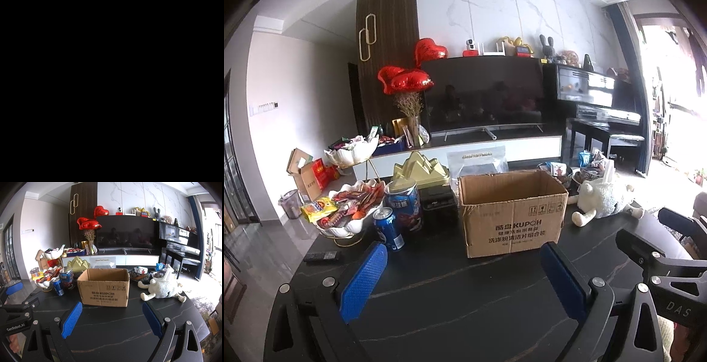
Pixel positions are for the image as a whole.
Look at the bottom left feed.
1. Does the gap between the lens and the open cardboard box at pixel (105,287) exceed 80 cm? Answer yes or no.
No.
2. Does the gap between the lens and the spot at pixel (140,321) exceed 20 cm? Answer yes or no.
Yes.
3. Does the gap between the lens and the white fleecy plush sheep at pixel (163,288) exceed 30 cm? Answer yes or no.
Yes.
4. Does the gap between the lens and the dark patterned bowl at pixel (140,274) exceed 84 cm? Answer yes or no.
No.
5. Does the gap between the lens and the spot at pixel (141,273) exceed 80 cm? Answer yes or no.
No.
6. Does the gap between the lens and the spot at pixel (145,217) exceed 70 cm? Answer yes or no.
Yes.
